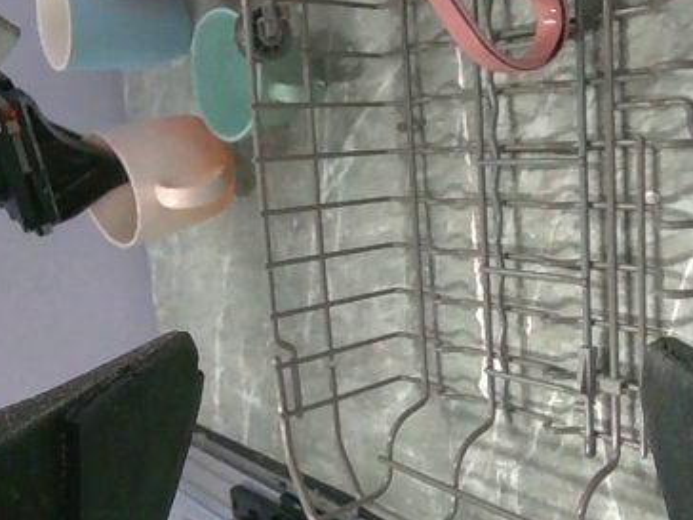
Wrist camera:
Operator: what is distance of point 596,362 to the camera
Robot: 36.1 cm, roughly.
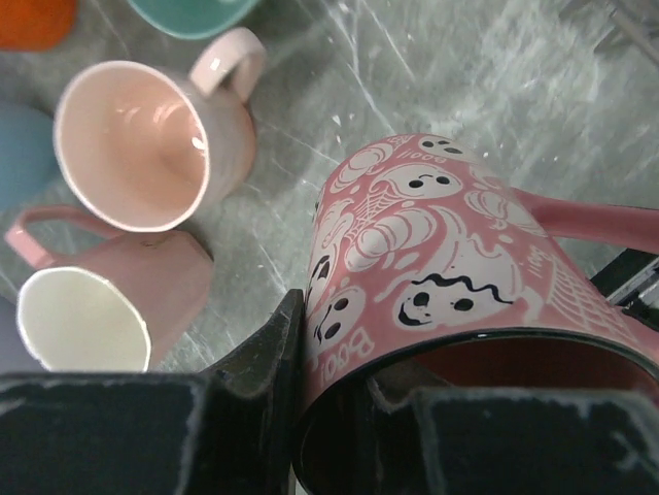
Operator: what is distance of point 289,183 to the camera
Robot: 29.3 cm, roughly.
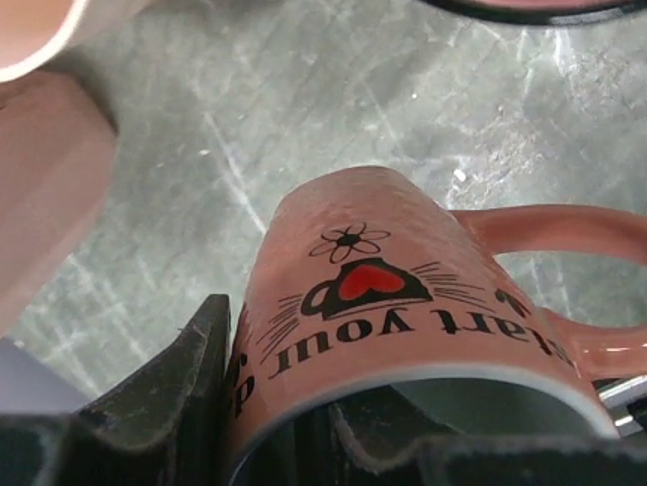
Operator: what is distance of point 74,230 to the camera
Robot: 20.4 cm, roughly.
